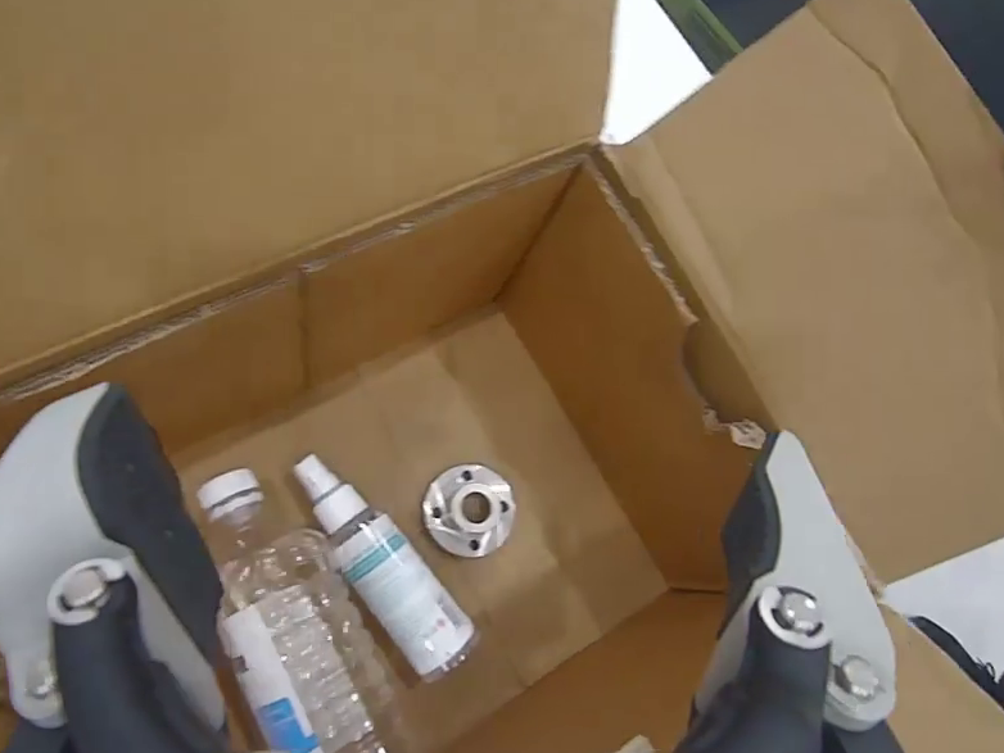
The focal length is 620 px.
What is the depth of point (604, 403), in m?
0.360
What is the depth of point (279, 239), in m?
0.226
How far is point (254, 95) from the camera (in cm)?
18.8
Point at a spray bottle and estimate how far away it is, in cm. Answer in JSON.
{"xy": [394, 570], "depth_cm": 32.0}
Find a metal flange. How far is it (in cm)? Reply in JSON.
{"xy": [467, 512], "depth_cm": 36.6}
